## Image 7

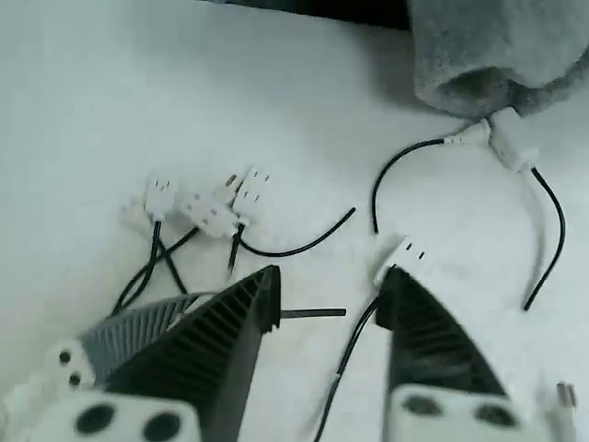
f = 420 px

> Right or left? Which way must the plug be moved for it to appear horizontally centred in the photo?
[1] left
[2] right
2
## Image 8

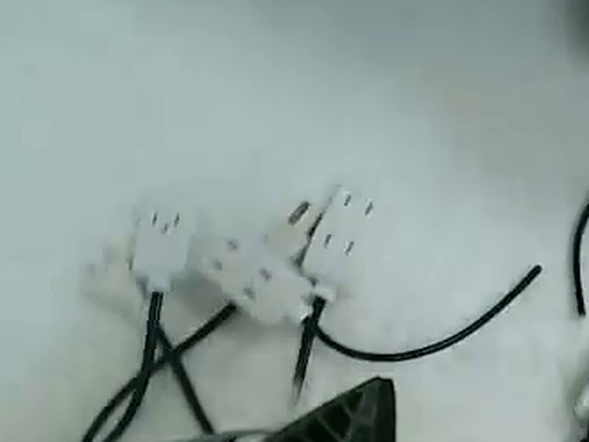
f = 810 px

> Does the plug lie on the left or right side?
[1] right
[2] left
2
